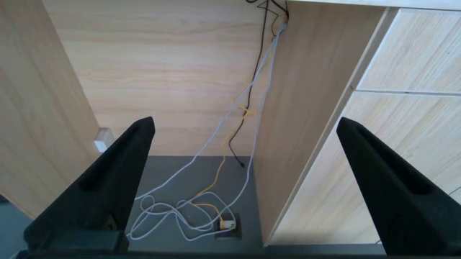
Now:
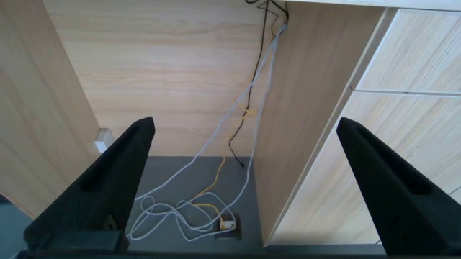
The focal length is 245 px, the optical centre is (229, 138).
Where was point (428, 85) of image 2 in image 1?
[429, 85]
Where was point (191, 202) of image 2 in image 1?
[191, 202]
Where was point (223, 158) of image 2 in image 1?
[223, 158]
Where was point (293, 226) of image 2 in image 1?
[293, 226]
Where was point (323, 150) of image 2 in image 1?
[323, 150]
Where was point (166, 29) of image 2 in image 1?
[166, 29]
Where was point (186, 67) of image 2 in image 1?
[186, 67]
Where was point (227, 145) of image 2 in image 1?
[227, 145]
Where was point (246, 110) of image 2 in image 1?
[246, 110]
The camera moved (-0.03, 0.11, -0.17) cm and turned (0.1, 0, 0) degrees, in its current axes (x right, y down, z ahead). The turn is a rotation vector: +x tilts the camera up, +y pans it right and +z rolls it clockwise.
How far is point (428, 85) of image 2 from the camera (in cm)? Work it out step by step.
In image 1: (429, 85)
Lens distortion: small
Without the rotation = (429, 85) rotated by (-0.1, 0, 0) degrees = (429, 85)
Parallax in x = 429 − 428 = 1 px, too small to triangulate
Depth ≈ 37.5 cm
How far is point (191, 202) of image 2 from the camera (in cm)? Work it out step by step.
In image 1: (191, 202)
Lens distortion: small
Without the rotation = (191, 202) rotated by (-0.1, 0, 0) degrees = (191, 202)
Parallax in x = 191 − 191 = 0 px, too small to triangulate
Depth ≈ 104.5 cm
